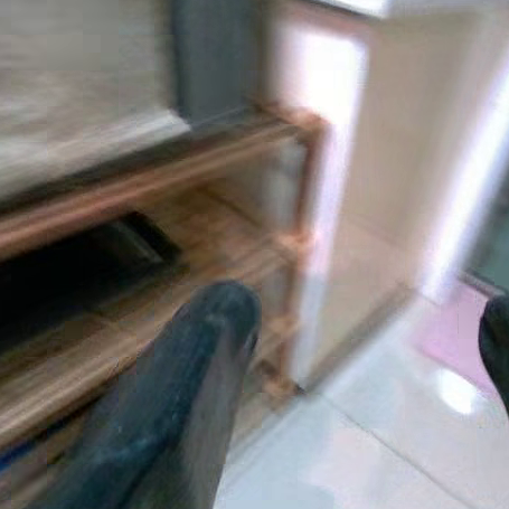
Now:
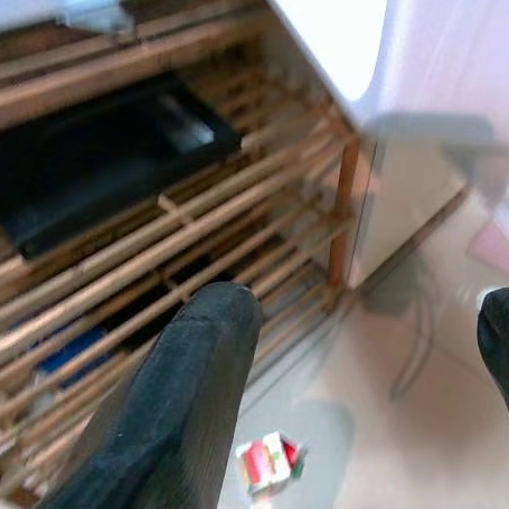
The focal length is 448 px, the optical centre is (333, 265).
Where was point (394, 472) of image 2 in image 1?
out of view
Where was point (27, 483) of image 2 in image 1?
out of view
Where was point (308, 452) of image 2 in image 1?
out of view
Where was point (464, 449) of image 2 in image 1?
out of view
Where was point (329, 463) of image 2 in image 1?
out of view
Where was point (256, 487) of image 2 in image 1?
out of view
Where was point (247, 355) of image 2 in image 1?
on the gripper
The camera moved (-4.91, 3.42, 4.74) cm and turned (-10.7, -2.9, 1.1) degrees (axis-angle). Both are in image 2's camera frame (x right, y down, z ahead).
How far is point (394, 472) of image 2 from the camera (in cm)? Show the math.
In image 1: out of view, so can't triangulate
Depth by eye ≈ 76.0 cm
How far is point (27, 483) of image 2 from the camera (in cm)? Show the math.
In image 1: out of view, so can't triangulate
Depth by eye ≈ 52.8 cm
